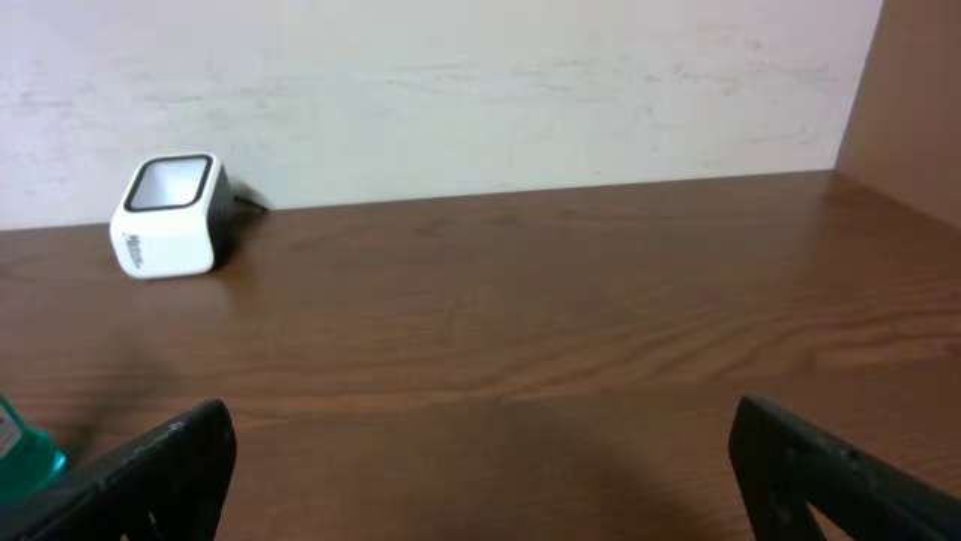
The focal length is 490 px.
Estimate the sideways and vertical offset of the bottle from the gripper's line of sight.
24.8 centimeters left, 13.6 centimeters down
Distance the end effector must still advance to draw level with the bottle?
about 12.8 centimeters
